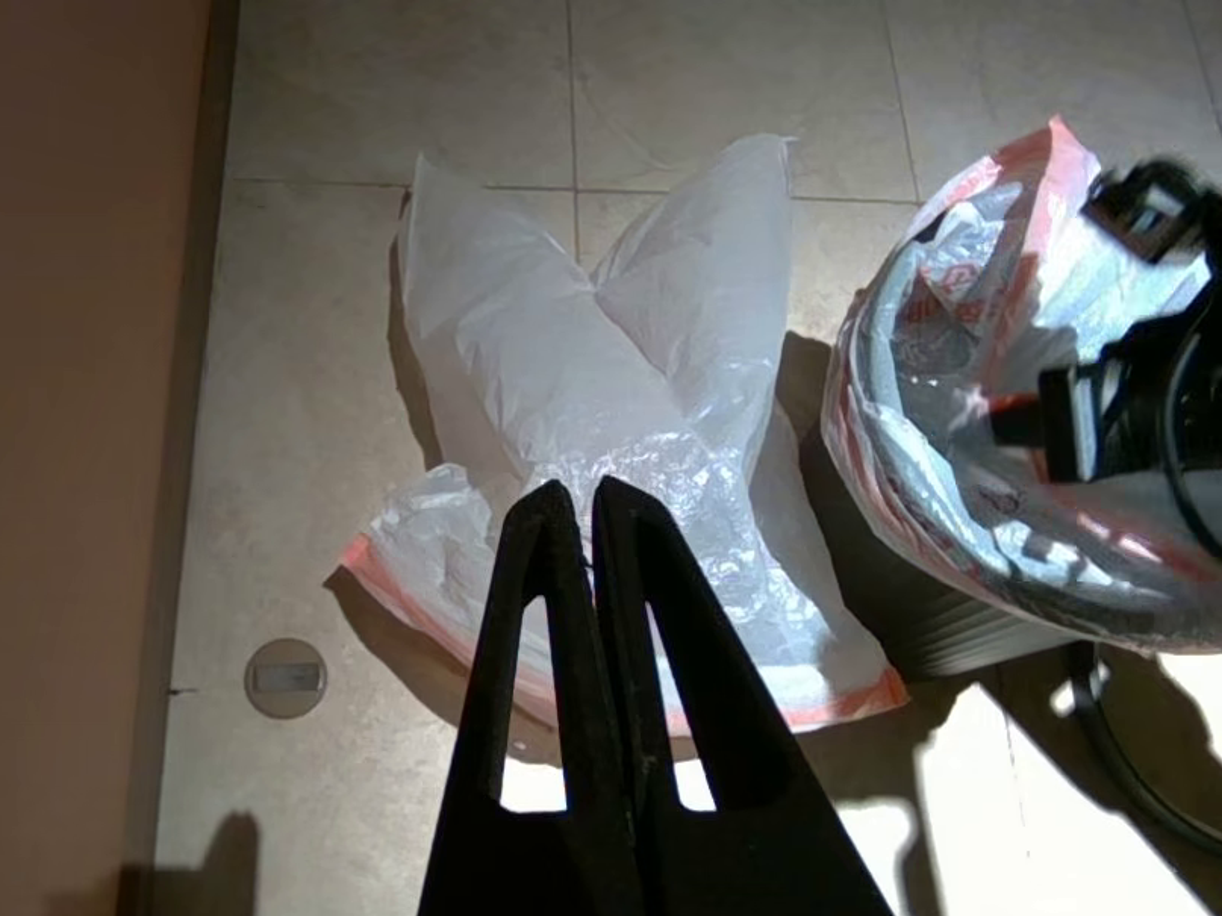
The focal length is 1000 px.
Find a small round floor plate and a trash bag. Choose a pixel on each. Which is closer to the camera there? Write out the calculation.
Small round floor plate: pixel (283, 668), depth ≈ 76.7 cm
Trash bag: pixel (598, 376), depth ≈ 66.8 cm
Compare the depths: 66.8 < 76.7
Closer to the camera: trash bag
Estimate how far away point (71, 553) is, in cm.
56.1
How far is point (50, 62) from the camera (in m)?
0.52
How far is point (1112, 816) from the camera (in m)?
0.72
